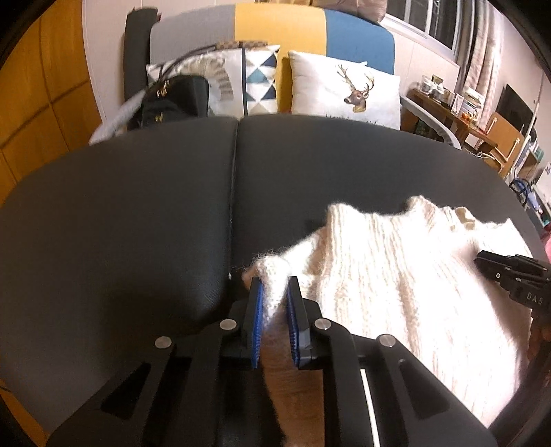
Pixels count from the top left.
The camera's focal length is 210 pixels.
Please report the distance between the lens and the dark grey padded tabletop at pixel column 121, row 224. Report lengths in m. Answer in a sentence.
The depth of the dark grey padded tabletop at pixel column 121, row 224 is 0.197 m.
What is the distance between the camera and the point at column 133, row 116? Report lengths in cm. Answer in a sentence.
The camera sees the point at column 133, row 116 at a depth of 59.1 cm.
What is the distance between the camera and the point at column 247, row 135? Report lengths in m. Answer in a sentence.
From where the picture was taken, the point at column 247, row 135 is about 0.312 m away.
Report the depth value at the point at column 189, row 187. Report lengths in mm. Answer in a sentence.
The point at column 189, row 187 is at a depth of 234 mm.
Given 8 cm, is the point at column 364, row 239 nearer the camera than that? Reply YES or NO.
NO
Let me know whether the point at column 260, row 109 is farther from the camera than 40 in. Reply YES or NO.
NO
